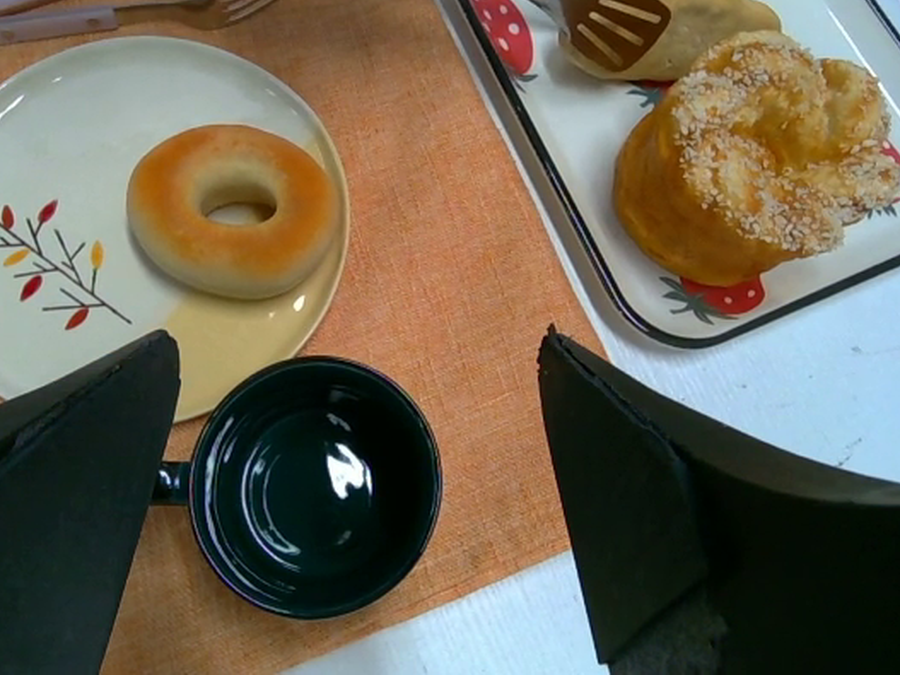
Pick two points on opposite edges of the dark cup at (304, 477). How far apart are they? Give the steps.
Real size ≈ 8.6 cm
Edges: (225, 398), (403, 577)
Size in the image = √((403 − 225)² + (577 − 398)²) = 252 px
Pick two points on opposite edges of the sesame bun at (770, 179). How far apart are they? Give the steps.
Real size ≈ 10.3 cm
Edges: (683, 77), (830, 248)
Size in the image = √((830 − 683)² + (248 − 77)²) = 225 px
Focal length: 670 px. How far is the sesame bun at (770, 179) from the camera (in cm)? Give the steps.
Distance from the camera = focal length × real size / size in the image = 670 × 10.3 / 225 = 30.7 cm
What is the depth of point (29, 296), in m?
0.318
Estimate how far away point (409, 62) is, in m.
0.384
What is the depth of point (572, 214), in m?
0.362
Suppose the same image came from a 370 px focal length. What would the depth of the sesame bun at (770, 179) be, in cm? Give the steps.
Distance from the camera = focal length × real size / size in the image = 370 × 10.3 / 225 = 16.9 cm
